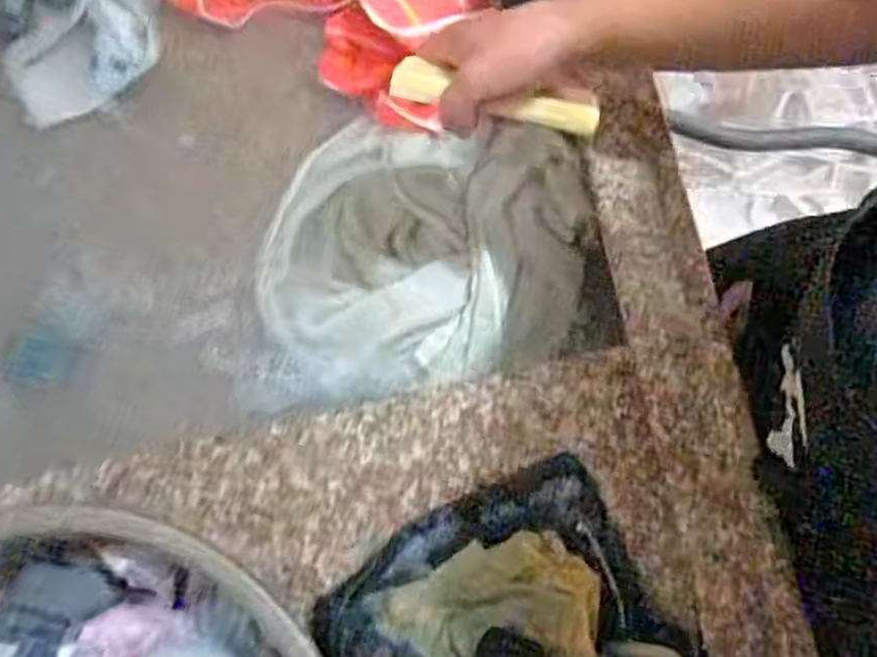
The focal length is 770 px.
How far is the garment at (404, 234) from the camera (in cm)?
65.3
